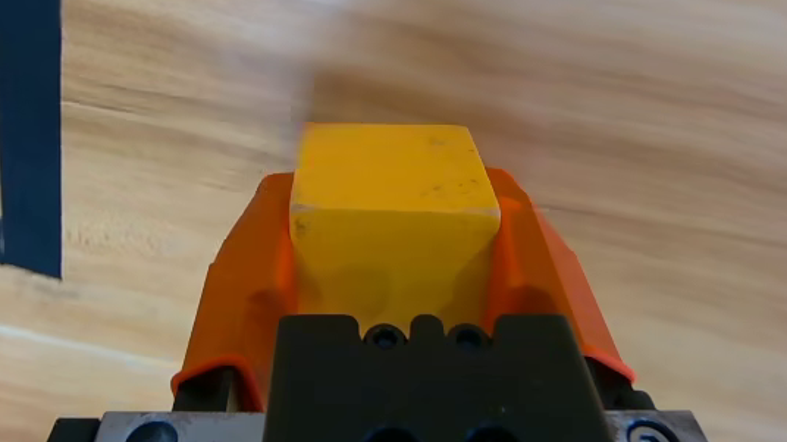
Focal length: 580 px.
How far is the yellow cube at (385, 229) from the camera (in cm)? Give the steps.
True span: about 4.2 cm
Opposite edges: (291, 229), (499, 229)
Span in the image = 499 - 291 = 208 px
Distance from the camera = focal length * true span / span in the image = 580 * 4.2 / 208 = 11.7 cm
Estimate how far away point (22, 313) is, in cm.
20.4
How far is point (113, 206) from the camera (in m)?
0.181
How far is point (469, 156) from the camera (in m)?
0.130
